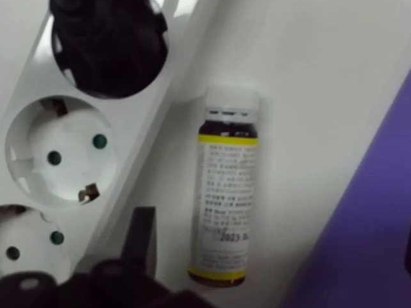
the power strip at [63, 152] depth value:
17.9 centimeters
point [241, 20] depth estimate:
19.8 centimeters
distance between point [115, 137] and point [70, 281]:
6.0 centimeters
point [115, 137] camera depth:
16.3 centimeters
